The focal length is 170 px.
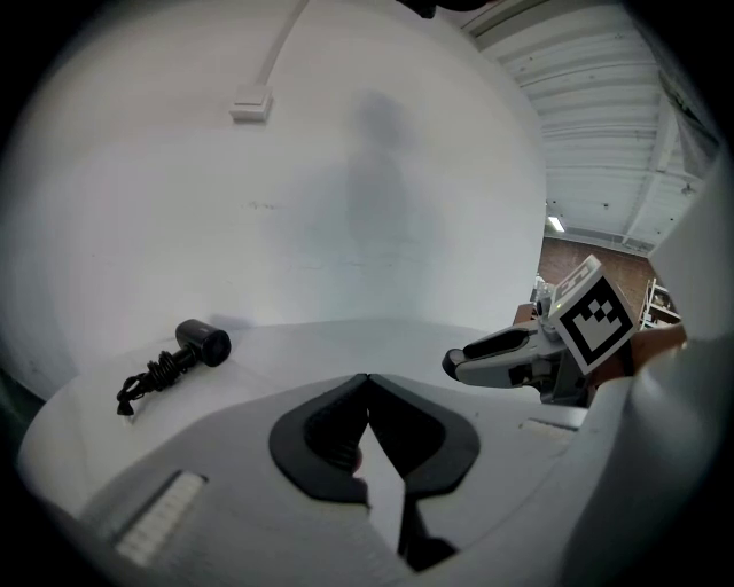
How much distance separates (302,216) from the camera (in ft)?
1.308

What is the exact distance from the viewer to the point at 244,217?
0.344 metres

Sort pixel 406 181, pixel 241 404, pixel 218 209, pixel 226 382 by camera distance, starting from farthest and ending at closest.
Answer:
pixel 406 181
pixel 218 209
pixel 226 382
pixel 241 404

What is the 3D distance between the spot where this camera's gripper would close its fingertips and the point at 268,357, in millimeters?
310

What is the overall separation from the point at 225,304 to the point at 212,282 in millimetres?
65

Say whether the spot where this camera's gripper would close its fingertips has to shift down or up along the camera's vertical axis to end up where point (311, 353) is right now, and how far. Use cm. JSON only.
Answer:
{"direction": "down", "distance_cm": 8.1}

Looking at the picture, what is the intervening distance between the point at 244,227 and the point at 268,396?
371 millimetres

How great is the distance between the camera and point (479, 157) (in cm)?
55.8

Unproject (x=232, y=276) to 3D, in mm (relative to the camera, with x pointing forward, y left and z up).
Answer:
(369, 336, 39)

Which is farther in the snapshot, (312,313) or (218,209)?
(312,313)

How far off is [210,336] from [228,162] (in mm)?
395

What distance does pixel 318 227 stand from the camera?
0.422 m

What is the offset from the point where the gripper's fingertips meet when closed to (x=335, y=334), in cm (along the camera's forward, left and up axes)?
(33.7, 9.0, -5.7)

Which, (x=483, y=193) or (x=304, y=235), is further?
(x=483, y=193)

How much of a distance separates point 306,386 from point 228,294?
1.043 ft

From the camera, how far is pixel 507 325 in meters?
1.073

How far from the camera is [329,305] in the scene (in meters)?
0.496

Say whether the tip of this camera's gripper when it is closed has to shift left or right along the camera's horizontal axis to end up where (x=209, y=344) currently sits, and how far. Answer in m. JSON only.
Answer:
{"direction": "left", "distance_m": 0.291}

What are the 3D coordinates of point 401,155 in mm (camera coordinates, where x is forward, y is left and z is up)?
(443, -109, 423)

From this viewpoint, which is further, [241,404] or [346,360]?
[346,360]

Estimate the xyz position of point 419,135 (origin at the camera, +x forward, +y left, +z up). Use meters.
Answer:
(0.441, -0.174, 0.519)

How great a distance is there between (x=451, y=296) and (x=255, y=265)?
71.6 cm

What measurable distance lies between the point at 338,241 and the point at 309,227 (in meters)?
0.087

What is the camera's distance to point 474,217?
629mm

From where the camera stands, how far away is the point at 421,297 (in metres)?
0.626

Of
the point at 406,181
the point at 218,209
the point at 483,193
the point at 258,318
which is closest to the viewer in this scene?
the point at 218,209

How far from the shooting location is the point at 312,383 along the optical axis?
0.898 feet
